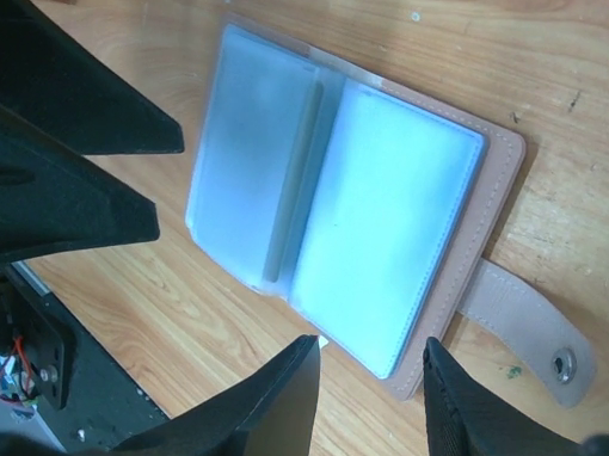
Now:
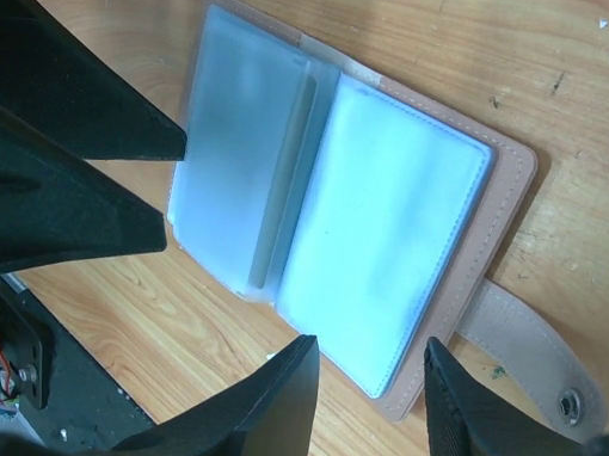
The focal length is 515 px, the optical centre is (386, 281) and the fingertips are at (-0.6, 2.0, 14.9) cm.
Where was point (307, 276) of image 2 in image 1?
[319, 268]
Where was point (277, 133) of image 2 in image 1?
[289, 133]
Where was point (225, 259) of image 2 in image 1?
[240, 256]
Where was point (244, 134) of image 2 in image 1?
[260, 138]
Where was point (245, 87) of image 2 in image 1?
[262, 97]
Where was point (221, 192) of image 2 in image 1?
[237, 192]
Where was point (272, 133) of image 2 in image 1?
[284, 133]
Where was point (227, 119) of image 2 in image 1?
[245, 126]
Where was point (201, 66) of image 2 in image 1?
[220, 76]
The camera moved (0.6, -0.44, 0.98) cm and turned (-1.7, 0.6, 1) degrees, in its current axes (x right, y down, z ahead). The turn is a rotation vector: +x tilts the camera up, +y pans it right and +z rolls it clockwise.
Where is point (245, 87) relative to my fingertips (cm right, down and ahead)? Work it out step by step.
Same point in image 1: (262, 97)
Lens distortion: small
Corrected for the turn = (262, 97) rotated by (1.7, -0.6, -1) degrees = (251, 81)
Disparity in x = 251 - 245 = 6 px, too small to triangulate
Estimated depth ≈ 19.5 cm
Right of the camera = (x - centre x) × depth / focal length = (245 - 386) × 19.5 / 515 = -5.3 cm
Down from the camera = (y - centre y) × depth / focal length = (87 - 281) × 19.5 / 515 = -7.3 cm
Offset = (right, down, depth) - fingertips = (-5.3, -7.3, 19.5) - (-0.6, 2.0, 14.9) = (-4.7, -9.3, 4.6) cm
Is that point where the fingertips would close? no
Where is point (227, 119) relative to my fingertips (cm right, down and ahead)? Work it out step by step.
Same point in image 1: (245, 126)
Lens distortion: small
Corrected for the turn = (245, 126) rotated by (1.7, -0.6, -1) degrees = (235, 111)
Disparity in x = 235 - 227 = 8 px, too small to triangulate
Estimated depth ≈ 20.3 cm
Right of the camera = (x - centre x) × depth / focal length = (227 - 386) × 20.3 / 515 = -6.3 cm
Down from the camera = (y - centre y) × depth / focal length = (119 - 281) × 20.3 / 515 = -6.4 cm
Offset = (right, down, depth) - fingertips = (-6.3, -6.4, 20.3) - (-0.6, 2.0, 14.9) = (-5.7, -8.4, 5.4) cm
Is that point where the fingertips would close? no
